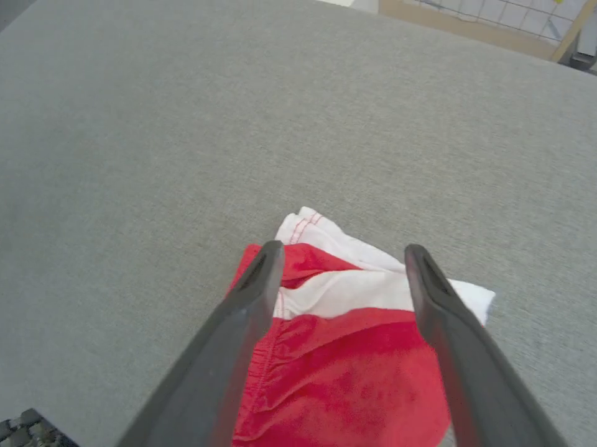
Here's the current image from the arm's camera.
Q1. What's nearer the camera in this picture, the point at (x=555, y=376) or the point at (x=69, y=250)?
A1. the point at (x=555, y=376)

Q2. distance camera the point at (x=92, y=189)
Give it in millimeters.
A2. ~295 millimeters

Q3. distance camera the point at (x=90, y=298)
Give it in millimeters.
A3. ~266 millimeters

Q4. If you measured straight from the point at (x=476, y=89) to the point at (x=69, y=250) with a ruler, what would you get, in millimeters?
A4. ~392 millimeters

Q5. In this image, is the point at (x=474, y=169) over 180 millimeters away from the camera? Write 1 for yes and 0 for no.
A5. 1

